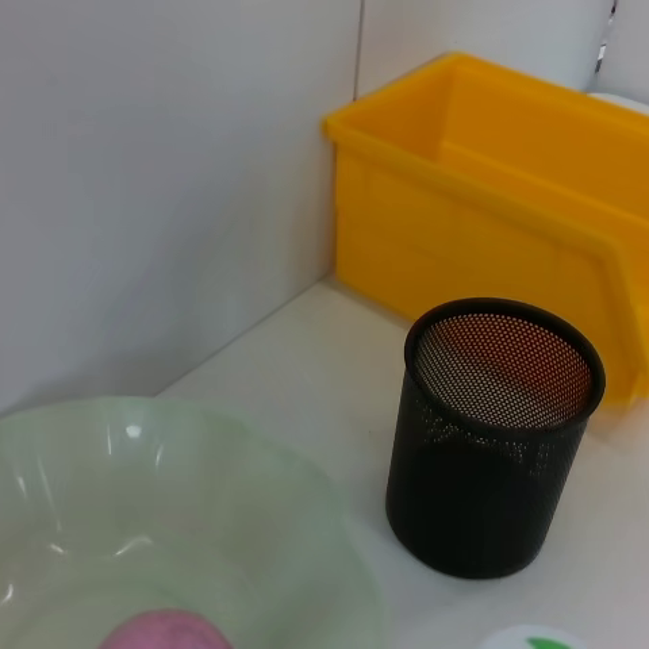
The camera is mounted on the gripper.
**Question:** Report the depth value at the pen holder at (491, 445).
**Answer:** approx. 0.324 m

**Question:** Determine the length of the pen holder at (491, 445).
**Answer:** approx. 0.128 m

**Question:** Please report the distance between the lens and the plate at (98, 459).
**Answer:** approx. 0.375 m

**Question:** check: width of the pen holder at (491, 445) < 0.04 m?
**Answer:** no

